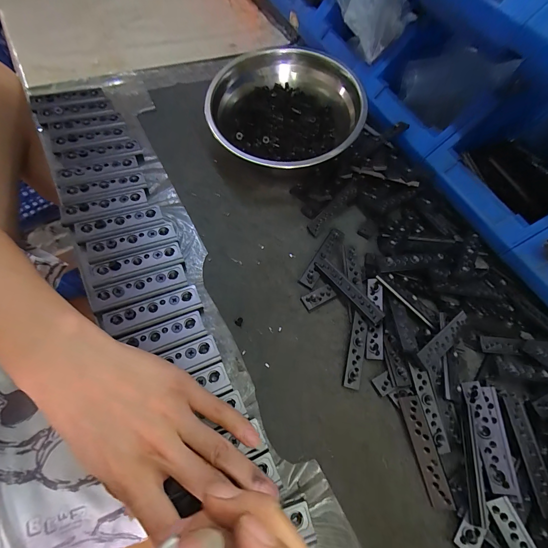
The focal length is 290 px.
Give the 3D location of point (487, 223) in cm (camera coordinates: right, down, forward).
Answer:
(26.0, -6.2, 34.9)

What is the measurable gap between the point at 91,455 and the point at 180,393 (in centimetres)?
6.5

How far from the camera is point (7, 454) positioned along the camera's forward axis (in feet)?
1.099

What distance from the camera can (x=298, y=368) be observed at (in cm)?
28.1

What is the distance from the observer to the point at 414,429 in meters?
0.259

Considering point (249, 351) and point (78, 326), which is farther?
point (249, 351)

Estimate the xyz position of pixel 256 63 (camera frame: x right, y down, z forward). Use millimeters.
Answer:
(-24, -285, 388)

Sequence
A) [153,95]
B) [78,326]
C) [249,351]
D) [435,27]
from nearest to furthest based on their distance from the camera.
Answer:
1. [78,326]
2. [249,351]
3. [435,27]
4. [153,95]

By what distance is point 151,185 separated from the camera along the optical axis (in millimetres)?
361

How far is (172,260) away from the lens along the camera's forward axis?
0.307 metres

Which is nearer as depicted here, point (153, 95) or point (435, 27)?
point (435, 27)

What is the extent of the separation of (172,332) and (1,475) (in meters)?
0.276

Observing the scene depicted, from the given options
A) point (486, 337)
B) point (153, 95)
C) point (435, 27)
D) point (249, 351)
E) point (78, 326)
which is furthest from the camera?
point (153, 95)

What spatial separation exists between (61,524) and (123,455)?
0.254m

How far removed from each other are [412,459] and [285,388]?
0.419ft

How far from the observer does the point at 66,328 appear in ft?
0.685

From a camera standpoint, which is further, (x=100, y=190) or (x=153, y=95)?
(x=153, y=95)

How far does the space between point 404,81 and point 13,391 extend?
666 millimetres

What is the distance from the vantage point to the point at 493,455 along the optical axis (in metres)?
0.248

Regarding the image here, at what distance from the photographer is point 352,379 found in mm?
279

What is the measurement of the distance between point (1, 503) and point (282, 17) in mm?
787

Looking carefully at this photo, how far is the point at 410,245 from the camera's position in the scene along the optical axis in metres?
0.344

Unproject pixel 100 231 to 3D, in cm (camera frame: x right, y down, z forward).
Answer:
(-18.7, -4.6, 31.0)
